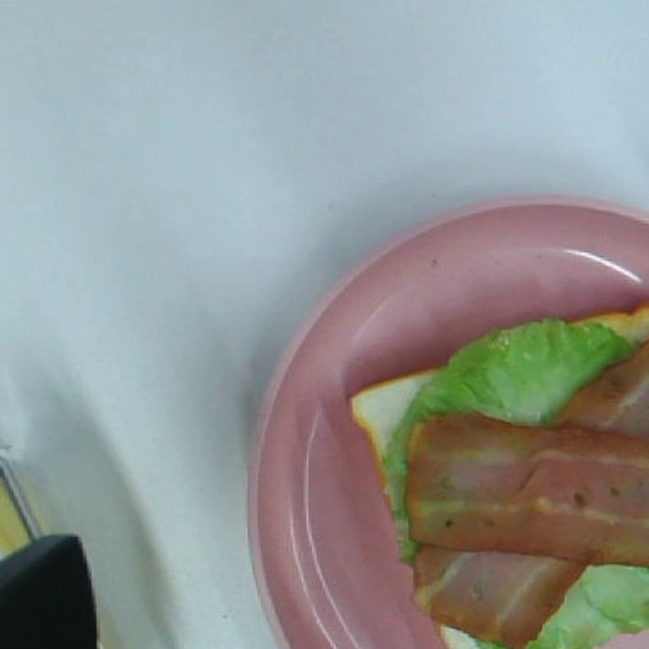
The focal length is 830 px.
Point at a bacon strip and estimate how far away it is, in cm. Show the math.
Position in the image: (580, 495)
Edges: (580, 561), (594, 431)
Apparent size = sqrt((594 - 580)**2 + (561 - 431)**2) = 131 px
Real size ~ 4.4 cm
Distance = focal length * real size / apparent size = 830 * 4.4 / 131 = 27.9 cm
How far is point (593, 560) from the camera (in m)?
0.282
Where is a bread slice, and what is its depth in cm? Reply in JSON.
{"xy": [382, 405], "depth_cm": 28.5}
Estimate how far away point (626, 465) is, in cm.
28.3
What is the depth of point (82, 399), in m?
0.296
